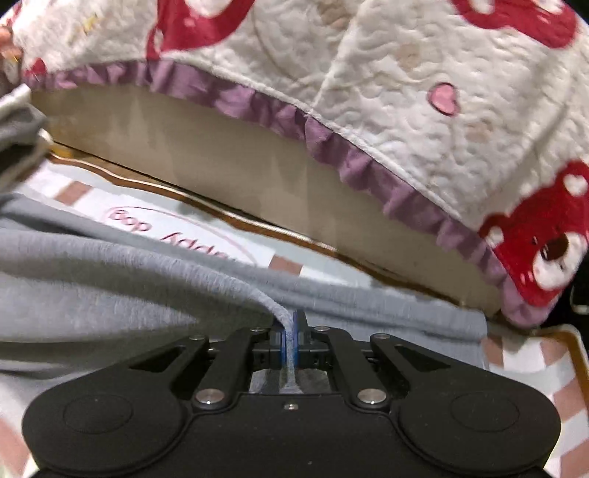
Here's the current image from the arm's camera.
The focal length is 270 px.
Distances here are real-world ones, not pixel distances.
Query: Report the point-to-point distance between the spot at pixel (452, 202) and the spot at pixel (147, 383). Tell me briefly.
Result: Around 318 mm, point to point.
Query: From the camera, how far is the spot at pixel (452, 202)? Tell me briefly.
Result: 265 mm, roughly.
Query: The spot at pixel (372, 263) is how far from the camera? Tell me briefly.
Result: The camera is 410 mm from the spot at pixel (372, 263).
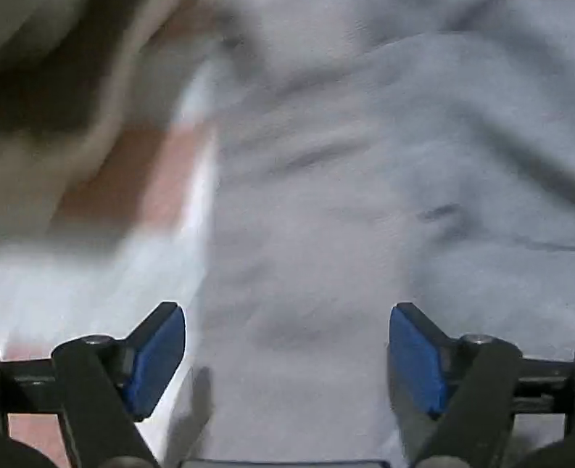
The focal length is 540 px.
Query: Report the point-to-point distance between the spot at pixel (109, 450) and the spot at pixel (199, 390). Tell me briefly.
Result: Around 136 mm, point to point.
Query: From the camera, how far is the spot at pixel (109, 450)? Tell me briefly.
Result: 69 mm, roughly.
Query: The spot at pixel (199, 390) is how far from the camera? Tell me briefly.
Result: The camera is 202 mm from the spot at pixel (199, 390).
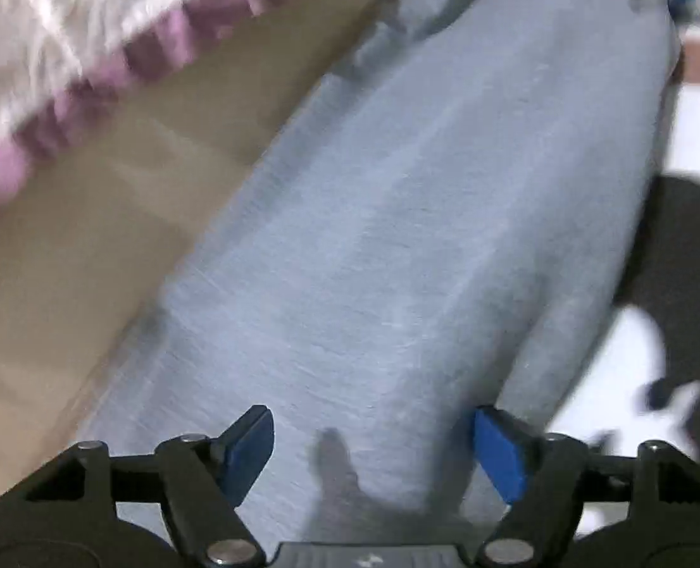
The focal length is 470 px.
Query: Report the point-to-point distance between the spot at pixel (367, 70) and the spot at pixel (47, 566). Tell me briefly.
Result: Around 464 mm, point to point.
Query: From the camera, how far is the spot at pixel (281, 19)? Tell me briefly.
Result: 375 mm, roughly.
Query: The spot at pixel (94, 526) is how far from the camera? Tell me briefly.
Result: The camera is 63 mm from the spot at pixel (94, 526).
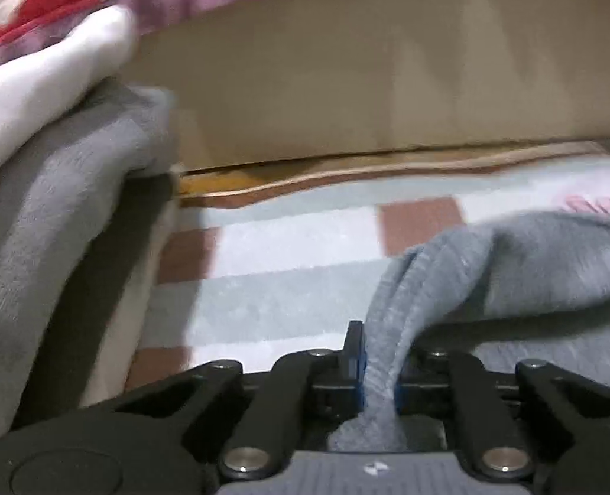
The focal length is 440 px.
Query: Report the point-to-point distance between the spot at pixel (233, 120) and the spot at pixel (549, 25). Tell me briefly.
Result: Around 317 mm, point to point.
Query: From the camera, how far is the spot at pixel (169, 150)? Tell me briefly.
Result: 338 mm, roughly.
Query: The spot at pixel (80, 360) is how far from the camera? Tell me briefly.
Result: The camera is 229 mm from the spot at pixel (80, 360).
